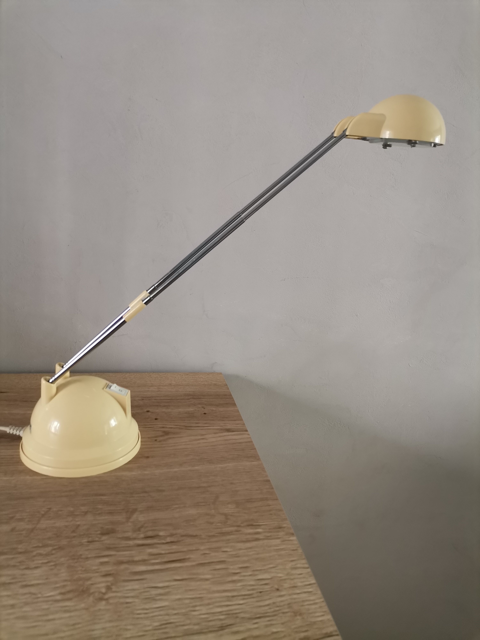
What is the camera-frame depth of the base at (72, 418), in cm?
51.3
